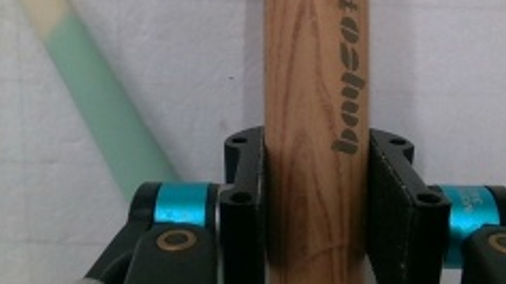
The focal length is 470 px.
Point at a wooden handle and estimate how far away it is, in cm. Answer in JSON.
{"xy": [319, 92], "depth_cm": 8.0}
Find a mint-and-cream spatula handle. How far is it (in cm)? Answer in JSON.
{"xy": [67, 62], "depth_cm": 10.3}
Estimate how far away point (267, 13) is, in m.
0.08
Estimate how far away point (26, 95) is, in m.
0.11
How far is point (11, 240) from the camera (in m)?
0.11
